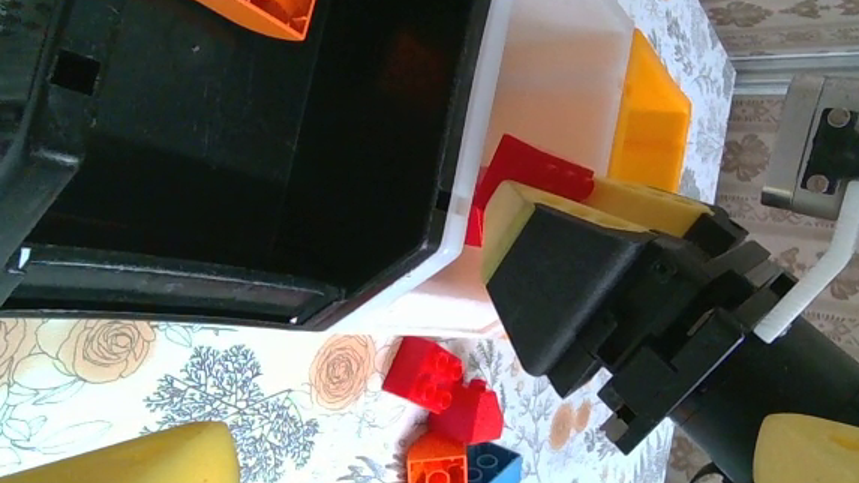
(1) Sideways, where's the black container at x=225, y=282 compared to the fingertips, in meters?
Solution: 0.080 m to the left
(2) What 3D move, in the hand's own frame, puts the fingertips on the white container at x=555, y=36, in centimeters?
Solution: 3.6 cm to the right; 2.8 cm up; 26.2 cm forward
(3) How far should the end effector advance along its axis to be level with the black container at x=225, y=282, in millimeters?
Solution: 80 mm
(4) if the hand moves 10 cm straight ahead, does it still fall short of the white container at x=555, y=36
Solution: yes
